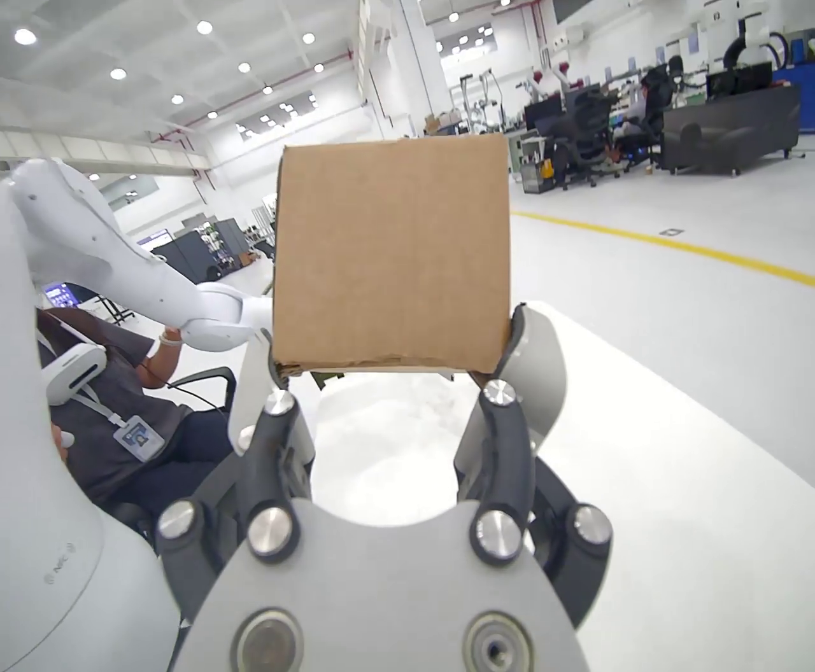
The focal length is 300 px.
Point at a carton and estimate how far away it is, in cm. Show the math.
Pixel: (390, 256)
Edges: (276, 253), (510, 253)
Span in the image = 510 - 276 = 234 px
Physical span ≈ 7.9 cm
Depth = focal length * physical span / span in the image = 300 * 7.9 / 234 = 10.1 cm
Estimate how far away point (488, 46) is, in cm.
535.7
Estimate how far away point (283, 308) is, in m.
0.104
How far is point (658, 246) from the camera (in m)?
1.835
